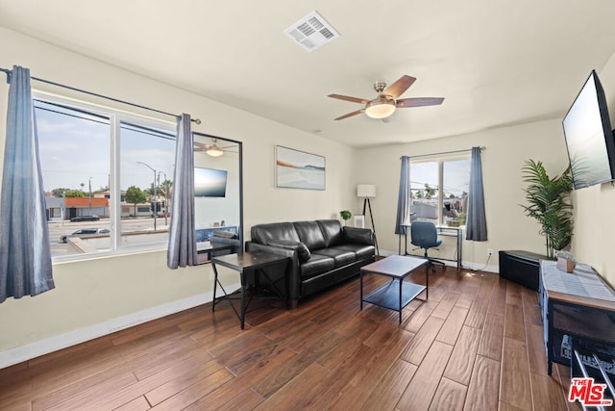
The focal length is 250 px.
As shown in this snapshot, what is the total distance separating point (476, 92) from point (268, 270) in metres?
3.24

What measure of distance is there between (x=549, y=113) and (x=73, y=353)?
6088mm

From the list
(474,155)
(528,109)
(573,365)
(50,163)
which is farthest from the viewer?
(474,155)

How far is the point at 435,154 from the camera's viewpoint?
16.2 ft

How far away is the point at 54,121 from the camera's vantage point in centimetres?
216

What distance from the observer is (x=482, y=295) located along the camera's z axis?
3.26 meters

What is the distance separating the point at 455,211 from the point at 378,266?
9.33 feet

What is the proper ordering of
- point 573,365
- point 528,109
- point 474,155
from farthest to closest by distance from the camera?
point 474,155, point 528,109, point 573,365

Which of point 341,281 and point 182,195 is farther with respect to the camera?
point 341,281

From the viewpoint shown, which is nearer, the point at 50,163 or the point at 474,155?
the point at 50,163

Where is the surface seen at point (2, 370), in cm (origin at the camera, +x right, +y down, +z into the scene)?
(-225, 121, 182)

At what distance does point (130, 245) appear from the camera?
100 inches

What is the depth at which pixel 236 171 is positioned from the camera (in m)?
3.43

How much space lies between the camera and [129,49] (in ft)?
6.92

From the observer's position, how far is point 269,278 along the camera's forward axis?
119 inches

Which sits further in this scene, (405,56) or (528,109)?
(528,109)

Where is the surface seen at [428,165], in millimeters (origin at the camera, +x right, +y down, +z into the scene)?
(2531, -847, 5188)

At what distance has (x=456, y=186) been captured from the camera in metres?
4.82

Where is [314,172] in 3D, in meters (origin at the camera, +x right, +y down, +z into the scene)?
(0.14, -0.63, 4.73)

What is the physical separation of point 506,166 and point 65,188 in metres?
5.90

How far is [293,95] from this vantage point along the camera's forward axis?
3012 mm

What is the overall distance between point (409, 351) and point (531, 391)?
0.75 meters

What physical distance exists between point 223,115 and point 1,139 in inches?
77.2
